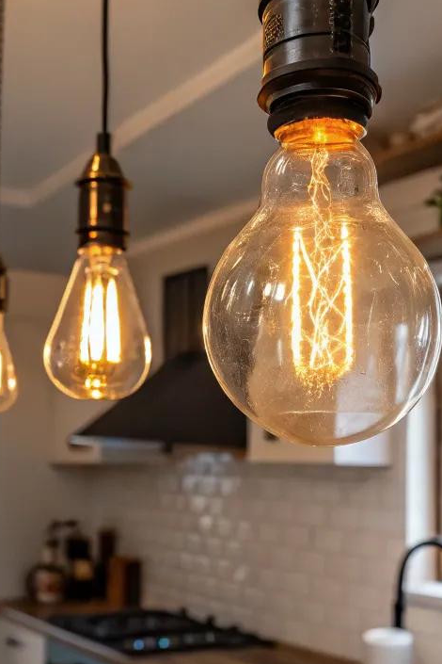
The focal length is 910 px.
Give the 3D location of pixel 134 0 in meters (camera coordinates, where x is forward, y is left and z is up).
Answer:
(2.27, 0.21, 0.80)

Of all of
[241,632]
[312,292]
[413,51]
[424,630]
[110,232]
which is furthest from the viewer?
[241,632]

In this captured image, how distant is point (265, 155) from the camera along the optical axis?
3123 mm

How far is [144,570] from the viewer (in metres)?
4.52

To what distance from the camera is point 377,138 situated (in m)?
3.05

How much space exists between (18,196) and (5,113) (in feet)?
2.76

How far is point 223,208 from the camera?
3.88 metres

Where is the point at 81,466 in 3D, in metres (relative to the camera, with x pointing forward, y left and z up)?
(5.03, 0.78, -0.76)

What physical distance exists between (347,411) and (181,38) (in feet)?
6.69

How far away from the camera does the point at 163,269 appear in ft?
14.4

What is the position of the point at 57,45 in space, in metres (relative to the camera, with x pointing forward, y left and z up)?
(2.53, 0.45, 0.77)

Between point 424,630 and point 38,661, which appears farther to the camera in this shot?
point 38,661

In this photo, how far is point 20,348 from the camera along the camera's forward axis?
194 inches

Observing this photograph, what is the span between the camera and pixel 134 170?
3.34 meters

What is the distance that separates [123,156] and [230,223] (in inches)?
33.3

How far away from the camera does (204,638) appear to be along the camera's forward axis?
139 inches

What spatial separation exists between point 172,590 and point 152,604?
0.21 m

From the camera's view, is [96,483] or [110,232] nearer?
[110,232]

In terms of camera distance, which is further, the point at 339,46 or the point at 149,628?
the point at 149,628

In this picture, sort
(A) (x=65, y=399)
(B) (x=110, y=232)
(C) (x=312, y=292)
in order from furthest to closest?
(A) (x=65, y=399) > (B) (x=110, y=232) > (C) (x=312, y=292)

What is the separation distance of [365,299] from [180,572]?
151 inches

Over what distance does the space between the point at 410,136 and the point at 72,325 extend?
2045mm

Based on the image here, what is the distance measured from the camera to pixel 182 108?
276 cm
